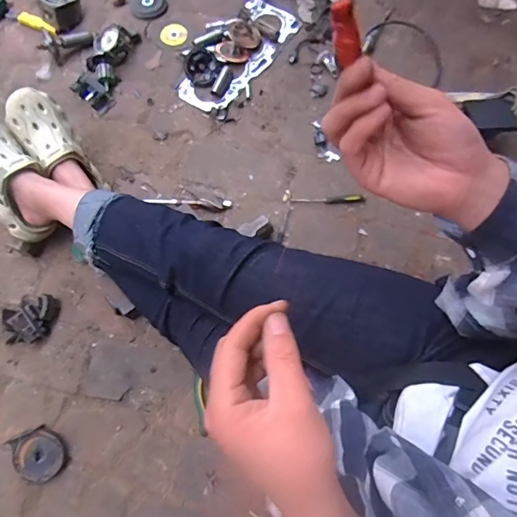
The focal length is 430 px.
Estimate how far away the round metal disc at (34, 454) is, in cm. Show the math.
Opposite edges: (14, 468), (66, 442)
Real size ≈ 10.2 cm
Size in pixels = √((66 − 14)² + (468 − 442)²) = 58 px
Depth = focal length × real size / size in pixels = 430 × 10.2 / 58 = 75.6 cm
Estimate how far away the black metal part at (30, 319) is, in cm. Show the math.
Opposite edges: (1, 315), (59, 315)
Real size ≈ 11.0 cm
Size in pixels = 59 − 1 = 58 px
Depth = focal length × real size / size in pixels = 430 × 11.0 / 58 = 81.6 cm
